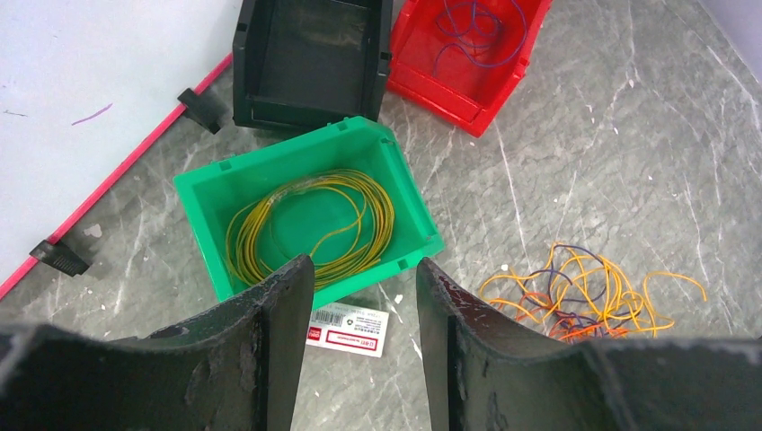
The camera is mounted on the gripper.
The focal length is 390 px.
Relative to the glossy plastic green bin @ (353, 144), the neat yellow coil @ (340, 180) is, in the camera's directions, 1 centimetre left, 3 centimetres down and 3 centimetres forward.
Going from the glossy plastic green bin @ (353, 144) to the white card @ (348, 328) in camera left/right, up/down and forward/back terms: 0 centimetres left, 15 centimetres down and 0 centimetres forward.
